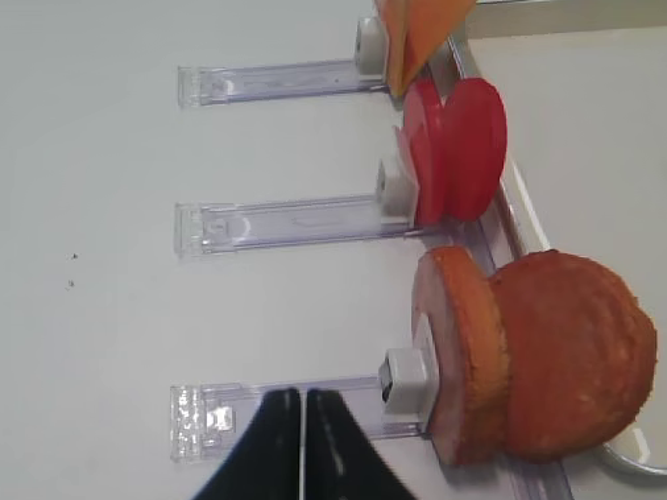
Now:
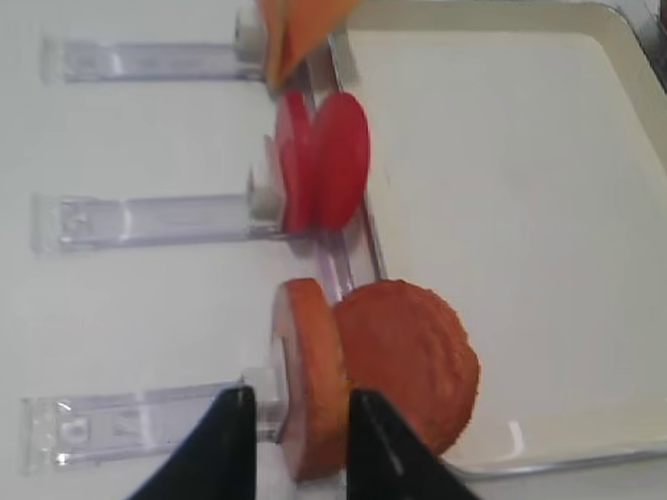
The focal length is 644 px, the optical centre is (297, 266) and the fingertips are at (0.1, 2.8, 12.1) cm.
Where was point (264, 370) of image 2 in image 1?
[409, 350]
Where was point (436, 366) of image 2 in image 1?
[604, 332]
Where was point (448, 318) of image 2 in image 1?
[614, 281]
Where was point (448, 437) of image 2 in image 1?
[627, 410]
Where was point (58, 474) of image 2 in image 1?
[206, 461]
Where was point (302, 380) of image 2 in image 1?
[455, 344]
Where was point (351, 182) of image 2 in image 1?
[488, 164]
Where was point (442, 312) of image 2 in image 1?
[606, 275]
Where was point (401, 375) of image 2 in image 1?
[563, 347]
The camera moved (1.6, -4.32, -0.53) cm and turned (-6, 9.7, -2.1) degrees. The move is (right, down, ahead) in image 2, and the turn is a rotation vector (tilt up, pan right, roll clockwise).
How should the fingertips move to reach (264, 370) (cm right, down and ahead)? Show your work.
In image 1: (409, 350)
Lens distortion: small
Corrected for the turn = (409, 350) rotated by (6, -9.7, 2.1) degrees = (296, 283)
Shift in y = 283 - 370 = -87 px
Pixels from centre = 283 - 266 = 17 px
Depth = (focal length * move down - pixels from centre * move ahead) / shift = (644 * (-4.32) - 17 * (-0.53)) / (-87) = (-2782.08 - (-9.01)) / (-87) = -2773.07 / (-87) = 31.9 cm
Right of the camera = (x - centre x) * depth / focal length = (264 - 297) * 31.9 / 644 = -1.6 cm
Down from the camera = (y - centre y) * depth / focal length = (370 - 266) * 31.9 / 644 = 5.2 cm
From the fingertips = (right, down, depth) - fingertips = (-1.6, 5.2, 31.9) - (0.1, 2.8, 12.1) = (-1.7, 2.4, 19.8) cm
Between the fingers? no
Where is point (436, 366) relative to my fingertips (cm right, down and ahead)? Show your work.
In image 1: (604, 332)
Lens distortion: small
Corrected for the turn = (604, 332) rotated by (6, -9.7, 2.1) degrees = (477, 271)
Shift in y = 271 - 366 = -95 px
Pixels from centre = 271 - 266 = 5 px
Depth = (focal length * move down - pixels from centre * move ahead) / shift = (644 * (-4.32) - 5 * (-0.53)) / (-95) = (-2782.08 - (-2.65)) / (-95) = -2779.43 / (-95) = 29.3 cm
Right of the camera = (x - centre x) * depth / focal length = (436 - 297) * 29.3 / 644 = 6.3 cm
Down from the camera = (y - centre y) * depth / focal length = (366 - 266) * 29.3 / 644 = 4.5 cm
From the fingertips = (right, down, depth) - fingertips = (6.3, 4.5, 29.3) - (0.1, 2.8, 12.1) = (6.2, 1.7, 17.2) cm
Between the fingers? no
